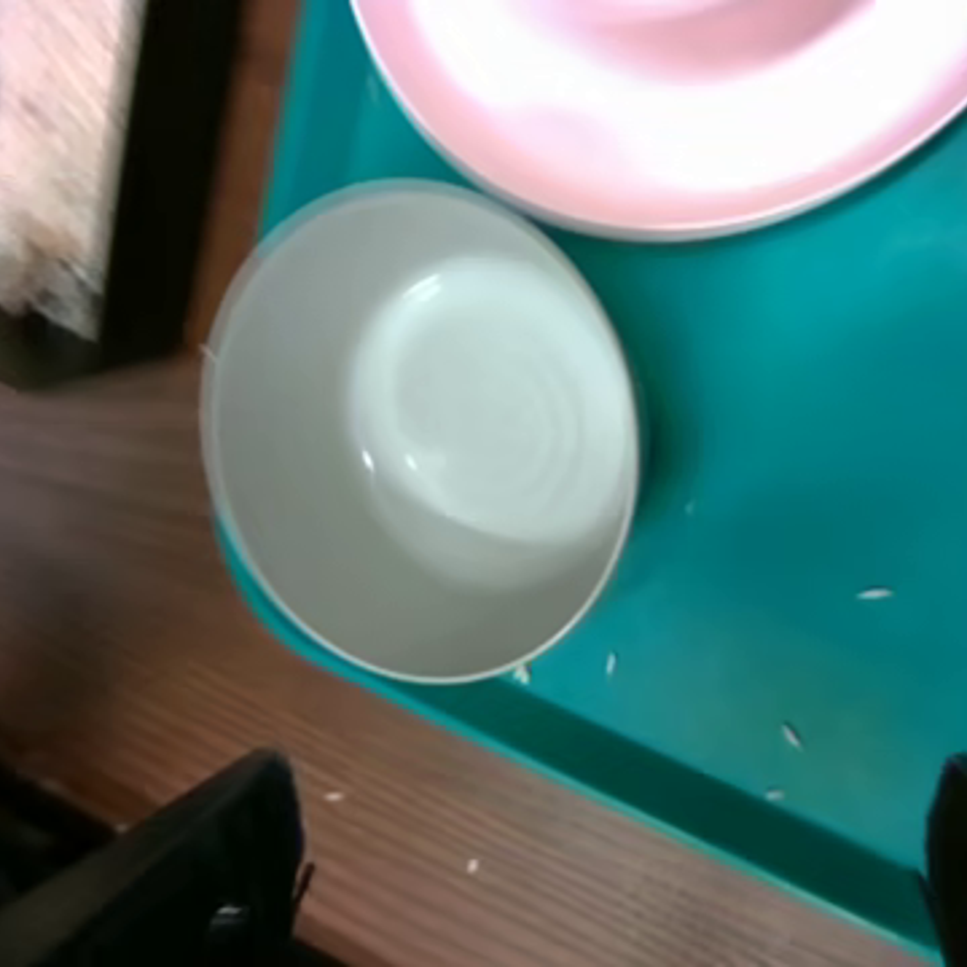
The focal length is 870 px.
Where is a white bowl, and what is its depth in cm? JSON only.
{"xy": [423, 452], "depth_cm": 25.6}
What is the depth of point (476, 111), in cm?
22.5
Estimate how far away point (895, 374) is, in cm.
21.4
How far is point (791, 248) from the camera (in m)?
0.217
